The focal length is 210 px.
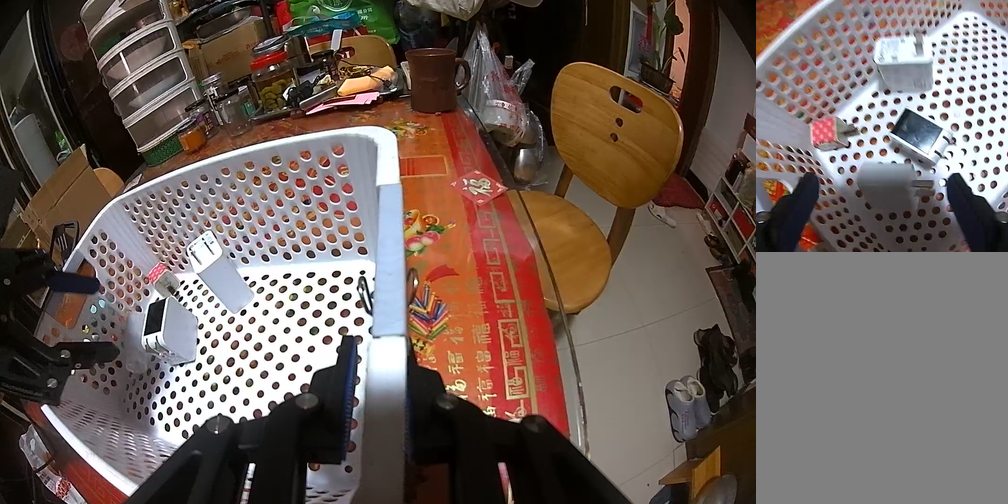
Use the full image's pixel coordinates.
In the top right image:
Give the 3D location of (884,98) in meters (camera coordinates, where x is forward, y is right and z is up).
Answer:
(0.220, 0.002, 0.029)

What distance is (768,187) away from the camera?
235mm

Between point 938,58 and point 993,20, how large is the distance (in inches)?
4.00

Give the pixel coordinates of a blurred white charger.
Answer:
(887, 186)

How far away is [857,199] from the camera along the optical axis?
19.6 centimetres

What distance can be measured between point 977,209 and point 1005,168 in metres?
0.13

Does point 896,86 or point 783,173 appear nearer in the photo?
point 783,173

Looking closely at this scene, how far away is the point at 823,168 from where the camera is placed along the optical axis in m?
0.20

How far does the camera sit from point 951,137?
15.4 cm

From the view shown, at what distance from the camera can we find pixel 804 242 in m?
0.21

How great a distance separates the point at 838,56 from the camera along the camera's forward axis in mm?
173

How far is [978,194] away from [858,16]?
195 millimetres

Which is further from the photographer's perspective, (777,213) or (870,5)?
(870,5)

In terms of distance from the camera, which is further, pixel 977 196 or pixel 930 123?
pixel 930 123

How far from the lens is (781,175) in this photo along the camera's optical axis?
0.429ft

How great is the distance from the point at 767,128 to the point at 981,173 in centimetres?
19.9

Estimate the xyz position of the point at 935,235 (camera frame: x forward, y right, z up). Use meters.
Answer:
(0.173, 0.051, -0.106)

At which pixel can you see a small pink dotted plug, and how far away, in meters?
(827,134), 0.192 meters

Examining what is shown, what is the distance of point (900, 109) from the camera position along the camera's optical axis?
213 mm

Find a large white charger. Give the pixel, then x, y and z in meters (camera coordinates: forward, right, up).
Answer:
(904,65), at (0.170, 0.019, 0.051)
